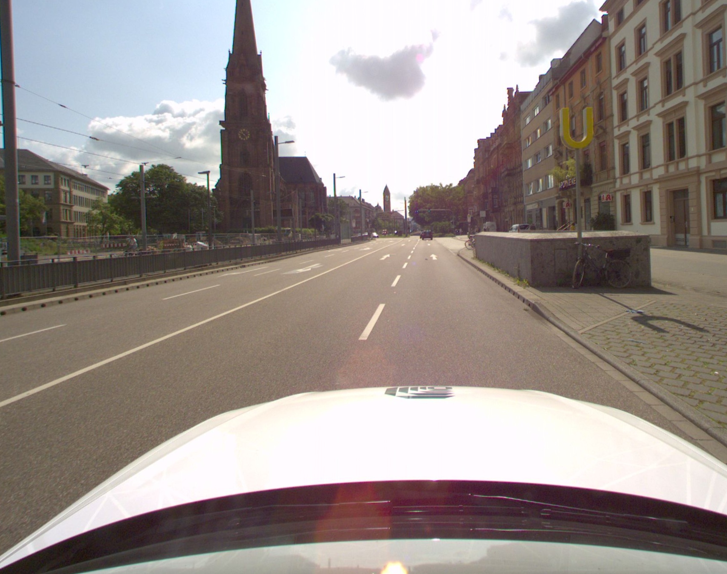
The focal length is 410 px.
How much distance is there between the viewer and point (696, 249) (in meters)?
17.8

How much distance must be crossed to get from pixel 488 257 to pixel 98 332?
13641mm

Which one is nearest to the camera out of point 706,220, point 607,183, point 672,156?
point 706,220

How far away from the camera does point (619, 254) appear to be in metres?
9.63

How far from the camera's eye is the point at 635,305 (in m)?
7.43

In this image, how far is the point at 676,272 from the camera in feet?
39.8

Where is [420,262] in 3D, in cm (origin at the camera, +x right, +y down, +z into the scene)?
(300, -125, 2056)

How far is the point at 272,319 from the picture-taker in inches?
305

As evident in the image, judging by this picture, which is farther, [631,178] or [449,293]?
[631,178]

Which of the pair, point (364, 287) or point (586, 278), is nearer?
point (586, 278)

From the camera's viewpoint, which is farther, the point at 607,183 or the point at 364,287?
the point at 607,183

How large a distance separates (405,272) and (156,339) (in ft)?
33.4

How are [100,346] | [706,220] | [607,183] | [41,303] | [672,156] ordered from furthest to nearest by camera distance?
[607,183] > [672,156] > [706,220] > [41,303] > [100,346]

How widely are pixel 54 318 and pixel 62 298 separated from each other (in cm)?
340

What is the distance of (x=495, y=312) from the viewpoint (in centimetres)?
764

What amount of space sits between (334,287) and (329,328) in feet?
16.9

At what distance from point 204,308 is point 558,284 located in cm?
839

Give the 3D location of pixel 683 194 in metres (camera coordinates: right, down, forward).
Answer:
(17.91, -4.95, 20.46)

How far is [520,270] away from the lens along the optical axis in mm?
11215

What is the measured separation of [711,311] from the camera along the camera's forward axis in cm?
664

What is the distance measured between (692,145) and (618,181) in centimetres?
849

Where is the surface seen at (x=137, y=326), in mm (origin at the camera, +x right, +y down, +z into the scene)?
(-3900, 627, 7993)

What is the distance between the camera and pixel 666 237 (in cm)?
2108
